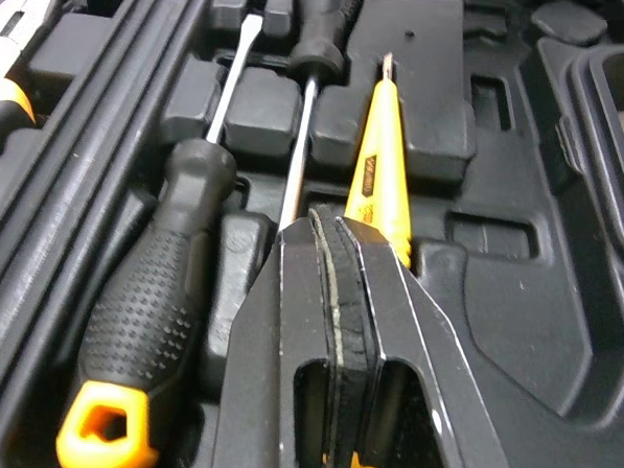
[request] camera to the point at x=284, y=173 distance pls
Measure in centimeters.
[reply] 13.3 cm
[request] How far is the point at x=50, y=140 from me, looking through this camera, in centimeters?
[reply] 11.0 cm
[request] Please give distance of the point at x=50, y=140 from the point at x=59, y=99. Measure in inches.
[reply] 1.3 in
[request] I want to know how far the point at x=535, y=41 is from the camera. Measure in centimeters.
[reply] 17.3 cm
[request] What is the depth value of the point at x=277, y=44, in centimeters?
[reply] 16.1 cm
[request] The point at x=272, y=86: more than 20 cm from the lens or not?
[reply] no
